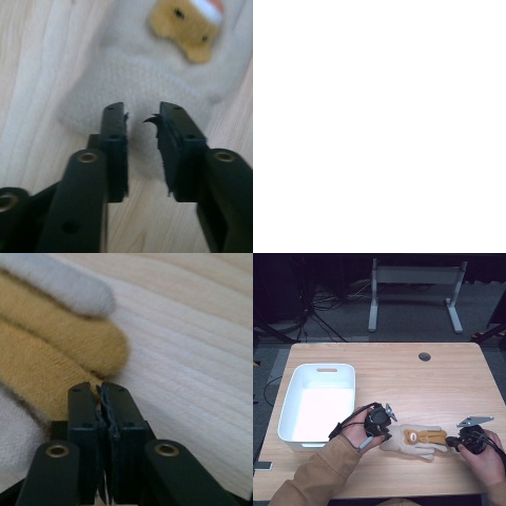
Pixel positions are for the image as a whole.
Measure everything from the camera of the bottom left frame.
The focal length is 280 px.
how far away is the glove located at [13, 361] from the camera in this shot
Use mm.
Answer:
98 millimetres
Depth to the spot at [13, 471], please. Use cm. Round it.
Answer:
9 centimetres
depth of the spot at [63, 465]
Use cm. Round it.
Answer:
6 centimetres
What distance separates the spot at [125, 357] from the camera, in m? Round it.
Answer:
0.11 metres
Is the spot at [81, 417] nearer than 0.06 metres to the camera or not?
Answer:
no
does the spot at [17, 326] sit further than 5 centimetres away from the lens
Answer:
yes
